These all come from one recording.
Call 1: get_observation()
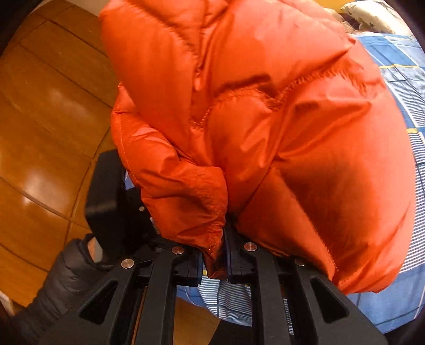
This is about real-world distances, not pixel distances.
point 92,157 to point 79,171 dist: 0.132 metres
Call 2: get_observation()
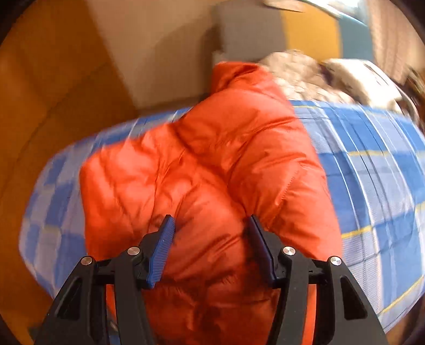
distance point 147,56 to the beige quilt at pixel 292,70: 1.099 metres
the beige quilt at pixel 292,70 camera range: 0.641 metres
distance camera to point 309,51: 0.674 metres
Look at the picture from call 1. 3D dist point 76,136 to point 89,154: 0.170 metres
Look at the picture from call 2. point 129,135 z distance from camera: 0.419 metres
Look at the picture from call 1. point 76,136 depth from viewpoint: 0.767 metres
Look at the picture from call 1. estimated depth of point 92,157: 0.859 metres
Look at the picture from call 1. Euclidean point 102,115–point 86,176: 0.439 metres
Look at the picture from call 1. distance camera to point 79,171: 0.788 metres
